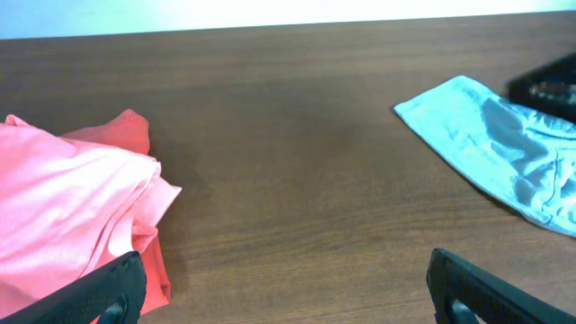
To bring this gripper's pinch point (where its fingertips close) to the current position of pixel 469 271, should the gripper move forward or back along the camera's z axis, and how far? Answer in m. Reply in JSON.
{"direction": "back", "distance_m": 0.019}

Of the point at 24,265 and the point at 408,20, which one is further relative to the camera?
the point at 408,20

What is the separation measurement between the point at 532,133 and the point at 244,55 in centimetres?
44.6

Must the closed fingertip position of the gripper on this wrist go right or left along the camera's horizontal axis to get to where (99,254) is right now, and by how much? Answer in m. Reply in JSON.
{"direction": "left", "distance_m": 0.151}

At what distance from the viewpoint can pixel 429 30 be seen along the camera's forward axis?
55.1cm

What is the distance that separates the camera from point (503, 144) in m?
0.40

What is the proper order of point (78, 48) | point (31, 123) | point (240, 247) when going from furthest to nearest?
point (78, 48)
point (31, 123)
point (240, 247)

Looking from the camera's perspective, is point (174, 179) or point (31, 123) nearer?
point (174, 179)

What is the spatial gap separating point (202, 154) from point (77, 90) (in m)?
0.23

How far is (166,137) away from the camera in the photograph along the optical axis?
394mm

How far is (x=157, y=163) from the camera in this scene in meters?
0.31

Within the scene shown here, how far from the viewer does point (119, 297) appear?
0.08 meters

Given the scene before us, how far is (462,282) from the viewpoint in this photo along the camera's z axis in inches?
3.04

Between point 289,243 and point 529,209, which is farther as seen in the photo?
point 529,209

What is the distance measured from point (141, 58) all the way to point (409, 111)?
434 mm

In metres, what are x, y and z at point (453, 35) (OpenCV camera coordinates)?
(0.310, -0.240, 0.545)

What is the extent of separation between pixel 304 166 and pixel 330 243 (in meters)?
0.10

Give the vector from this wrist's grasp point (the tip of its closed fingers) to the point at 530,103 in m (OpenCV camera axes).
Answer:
(0.170, -0.075, 0.107)

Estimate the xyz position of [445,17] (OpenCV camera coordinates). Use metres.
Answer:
(0.314, -0.290, 0.577)

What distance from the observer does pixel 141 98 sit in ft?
1.41

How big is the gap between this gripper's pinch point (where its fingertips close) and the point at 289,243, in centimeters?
23.2

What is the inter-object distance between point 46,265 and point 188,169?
16.8cm

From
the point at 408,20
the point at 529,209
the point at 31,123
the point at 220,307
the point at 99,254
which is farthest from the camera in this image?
the point at 408,20

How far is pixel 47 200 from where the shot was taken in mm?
265

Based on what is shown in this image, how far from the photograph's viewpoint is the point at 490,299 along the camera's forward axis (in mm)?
67

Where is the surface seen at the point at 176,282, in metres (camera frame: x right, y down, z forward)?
(-0.113, 0.121, 0.295)

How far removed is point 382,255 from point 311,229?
0.269 ft
